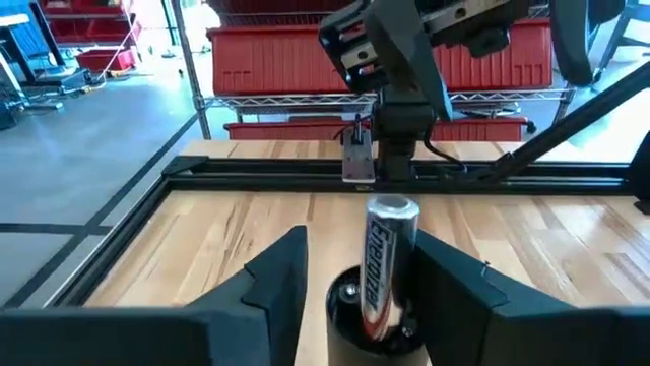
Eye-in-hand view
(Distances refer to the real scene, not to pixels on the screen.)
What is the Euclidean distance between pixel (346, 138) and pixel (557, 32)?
About 17.5 inches
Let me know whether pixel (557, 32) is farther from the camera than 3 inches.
Yes
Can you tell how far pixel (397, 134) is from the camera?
About 18.7 inches
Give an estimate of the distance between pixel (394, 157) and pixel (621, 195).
About 14.2 inches
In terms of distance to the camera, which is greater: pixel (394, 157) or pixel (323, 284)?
Pixel (394, 157)
